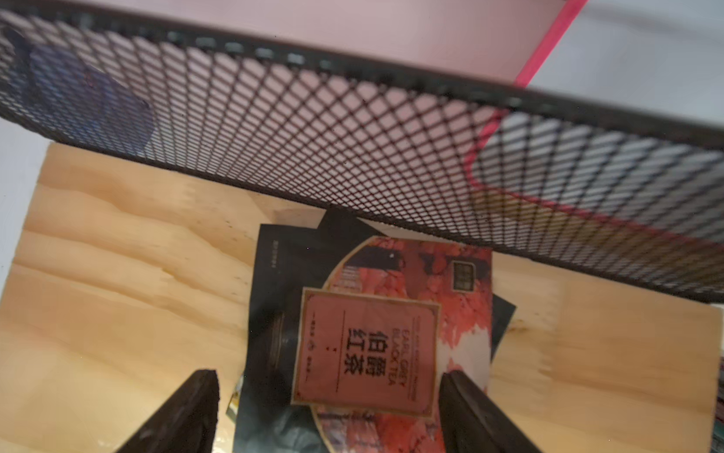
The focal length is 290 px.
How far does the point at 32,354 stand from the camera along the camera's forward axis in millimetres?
110

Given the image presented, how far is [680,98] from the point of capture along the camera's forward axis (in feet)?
0.54

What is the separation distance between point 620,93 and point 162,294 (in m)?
0.24

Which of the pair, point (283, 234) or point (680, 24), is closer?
point (283, 234)

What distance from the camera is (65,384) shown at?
0.11 m

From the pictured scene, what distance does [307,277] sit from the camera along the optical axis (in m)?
0.11

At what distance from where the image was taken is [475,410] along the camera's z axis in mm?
70

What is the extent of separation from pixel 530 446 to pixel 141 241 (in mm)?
143

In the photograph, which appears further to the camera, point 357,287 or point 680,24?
point 680,24

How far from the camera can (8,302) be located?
11.0cm

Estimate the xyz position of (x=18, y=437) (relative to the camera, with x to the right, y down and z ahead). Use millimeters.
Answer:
(-140, 80, 108)

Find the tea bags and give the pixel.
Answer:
(363, 345)

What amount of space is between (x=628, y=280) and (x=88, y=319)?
222 millimetres

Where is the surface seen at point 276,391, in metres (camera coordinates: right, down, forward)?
(-0.031, 0.055, 0.103)

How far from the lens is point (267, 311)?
0.359 ft

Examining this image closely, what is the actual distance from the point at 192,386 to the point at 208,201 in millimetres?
74

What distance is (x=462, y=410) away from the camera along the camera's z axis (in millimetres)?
75
